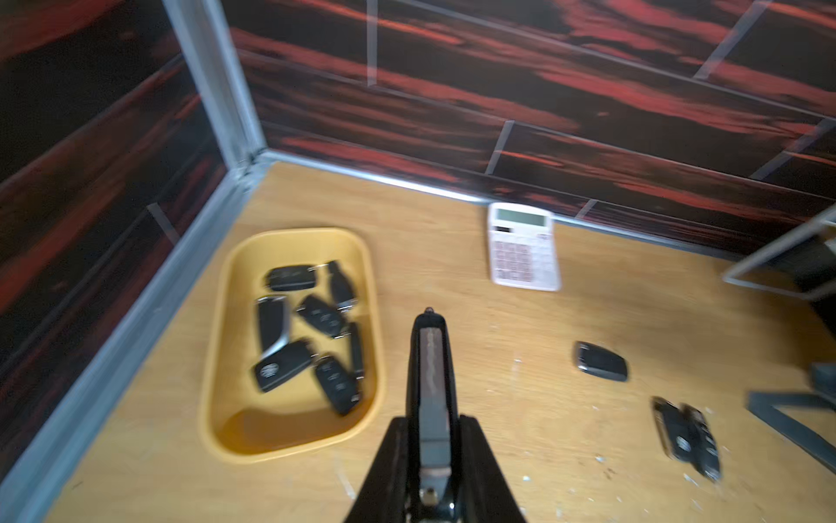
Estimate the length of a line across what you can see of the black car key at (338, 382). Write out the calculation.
Real span ≈ 6.7 cm
Endpoints: (323, 356), (352, 408)
Span in the image = √((352 - 323)² + (408 - 356)²) = 60 px
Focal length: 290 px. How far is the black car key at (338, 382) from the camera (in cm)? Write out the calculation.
Depth = focal length × real span / span in the image = 290 × 6.7 / 60 = 32.4 cm
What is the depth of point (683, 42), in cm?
37.9
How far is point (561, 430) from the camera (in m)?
0.376
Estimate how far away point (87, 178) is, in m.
0.326
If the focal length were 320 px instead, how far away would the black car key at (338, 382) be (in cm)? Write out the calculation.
Depth = focal length × real span / span in the image = 320 × 6.7 / 60 = 35.7 cm
